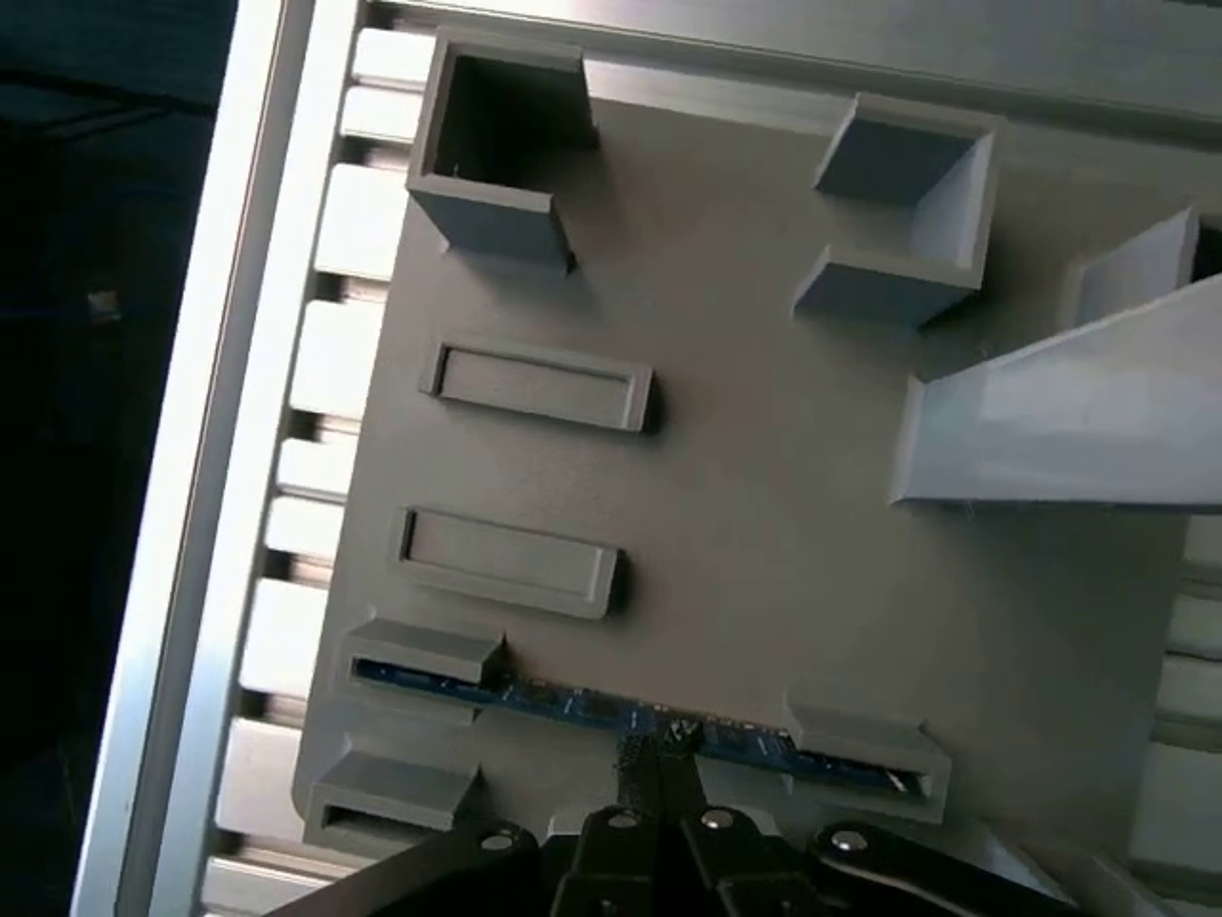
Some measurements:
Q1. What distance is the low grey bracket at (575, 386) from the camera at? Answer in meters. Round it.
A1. 0.19 meters or so.

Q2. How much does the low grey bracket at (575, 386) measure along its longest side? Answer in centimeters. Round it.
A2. It's 6 centimeters long.

